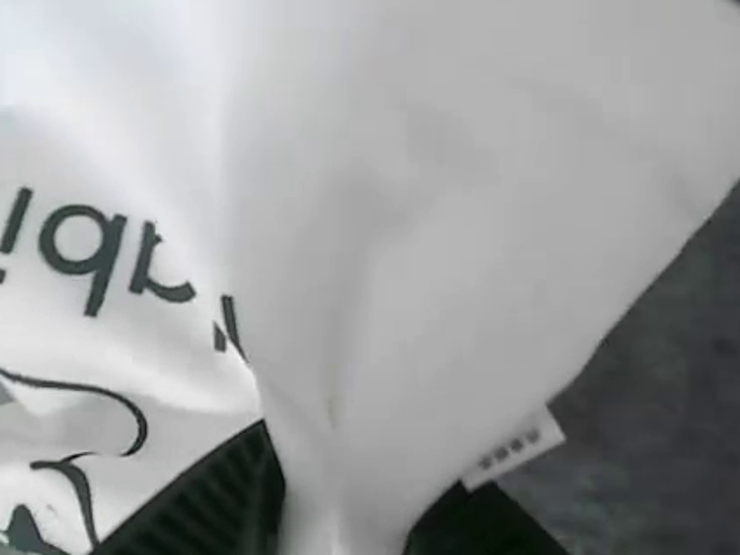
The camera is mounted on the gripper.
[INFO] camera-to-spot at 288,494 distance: 5 in
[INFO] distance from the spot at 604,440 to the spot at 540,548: 4 in
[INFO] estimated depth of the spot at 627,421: 8 in
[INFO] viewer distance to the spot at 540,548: 4 in
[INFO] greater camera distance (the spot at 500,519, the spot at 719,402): the spot at 719,402
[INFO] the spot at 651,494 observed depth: 8 in
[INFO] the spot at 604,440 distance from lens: 8 in
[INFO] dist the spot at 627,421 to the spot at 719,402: 1 in
